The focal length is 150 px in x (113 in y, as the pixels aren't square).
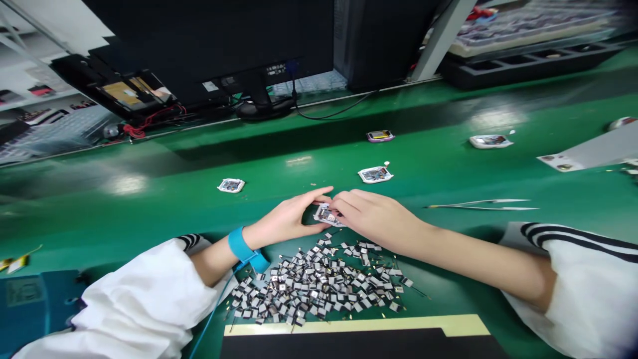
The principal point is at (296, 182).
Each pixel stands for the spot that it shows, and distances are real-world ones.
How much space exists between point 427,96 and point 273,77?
1.541ft

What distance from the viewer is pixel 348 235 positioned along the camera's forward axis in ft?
0.719

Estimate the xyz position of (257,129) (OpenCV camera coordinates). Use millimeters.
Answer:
(-132, -238, 525)

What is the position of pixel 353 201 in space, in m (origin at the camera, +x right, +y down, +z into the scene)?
(0.067, 0.030, 0.182)

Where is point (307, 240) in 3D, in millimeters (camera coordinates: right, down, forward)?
(15, 111, 222)

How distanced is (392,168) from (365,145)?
0.297ft

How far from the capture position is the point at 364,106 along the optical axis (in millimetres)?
421

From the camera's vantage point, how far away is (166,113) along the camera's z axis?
0.525 meters

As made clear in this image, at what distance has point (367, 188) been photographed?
0.264 meters

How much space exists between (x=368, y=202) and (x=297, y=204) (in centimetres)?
8.6

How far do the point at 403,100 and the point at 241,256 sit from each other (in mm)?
725

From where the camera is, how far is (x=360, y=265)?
19.2 cm

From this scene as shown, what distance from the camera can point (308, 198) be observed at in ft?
0.679

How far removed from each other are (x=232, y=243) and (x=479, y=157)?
0.438m

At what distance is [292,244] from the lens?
222 mm

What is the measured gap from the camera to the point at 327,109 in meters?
0.470

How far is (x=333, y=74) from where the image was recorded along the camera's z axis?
495 millimetres
